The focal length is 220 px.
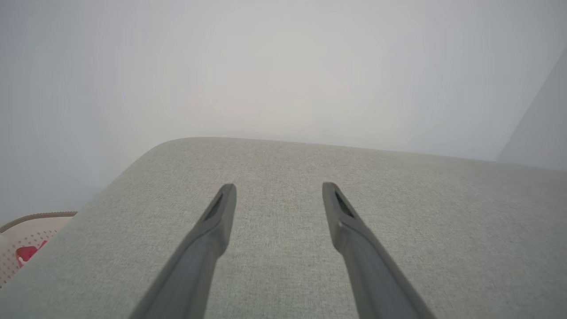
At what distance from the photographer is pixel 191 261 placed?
0.064 meters

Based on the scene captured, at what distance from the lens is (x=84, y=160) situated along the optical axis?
661 mm

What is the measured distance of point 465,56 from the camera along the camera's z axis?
1.783ft

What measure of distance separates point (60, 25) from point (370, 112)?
0.805 m

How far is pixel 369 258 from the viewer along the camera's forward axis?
0.068m

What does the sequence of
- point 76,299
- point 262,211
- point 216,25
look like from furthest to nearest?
point 216,25, point 262,211, point 76,299

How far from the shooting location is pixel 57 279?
0.649ft

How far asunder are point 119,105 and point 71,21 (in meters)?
0.215

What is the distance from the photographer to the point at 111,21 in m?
0.482

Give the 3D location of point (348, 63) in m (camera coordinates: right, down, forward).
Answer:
(0.169, -0.230, 0.548)

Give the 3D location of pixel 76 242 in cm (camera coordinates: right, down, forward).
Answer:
(-23.2, 10.0, 23.6)

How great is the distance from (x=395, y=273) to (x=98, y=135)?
80.8 cm

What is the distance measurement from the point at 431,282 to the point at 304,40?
514 millimetres

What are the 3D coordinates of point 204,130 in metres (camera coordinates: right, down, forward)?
(-0.225, -0.066, 0.634)

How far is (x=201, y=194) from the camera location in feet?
1.009

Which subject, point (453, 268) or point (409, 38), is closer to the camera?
point (453, 268)

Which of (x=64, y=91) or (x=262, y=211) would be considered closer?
(x=262, y=211)

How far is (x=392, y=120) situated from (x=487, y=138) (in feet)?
1.114

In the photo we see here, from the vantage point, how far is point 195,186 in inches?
12.66

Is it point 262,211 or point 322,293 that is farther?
point 262,211

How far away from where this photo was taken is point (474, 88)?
587 millimetres

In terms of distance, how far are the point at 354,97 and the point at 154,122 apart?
56.5 centimetres

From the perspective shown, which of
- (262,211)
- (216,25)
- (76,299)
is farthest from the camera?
(216,25)
